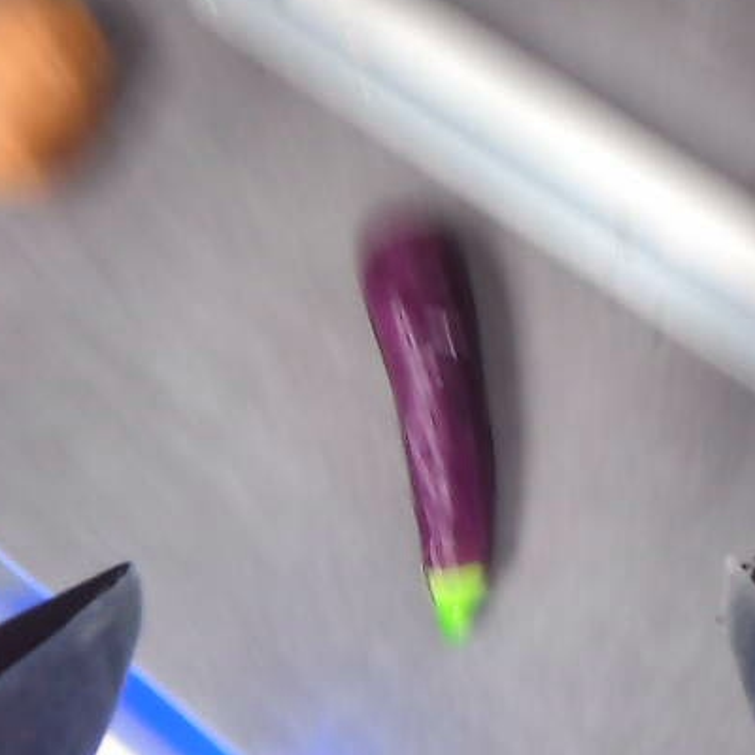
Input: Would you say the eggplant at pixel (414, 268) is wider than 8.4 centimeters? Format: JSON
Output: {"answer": false}
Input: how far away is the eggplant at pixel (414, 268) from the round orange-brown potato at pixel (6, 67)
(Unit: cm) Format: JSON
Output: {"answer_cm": 17.8}
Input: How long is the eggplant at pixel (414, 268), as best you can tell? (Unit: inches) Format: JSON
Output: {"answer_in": 6.3}
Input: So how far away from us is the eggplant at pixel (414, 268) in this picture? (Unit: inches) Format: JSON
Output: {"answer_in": 13.3}
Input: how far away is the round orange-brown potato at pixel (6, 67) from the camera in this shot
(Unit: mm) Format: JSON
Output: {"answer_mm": 336}
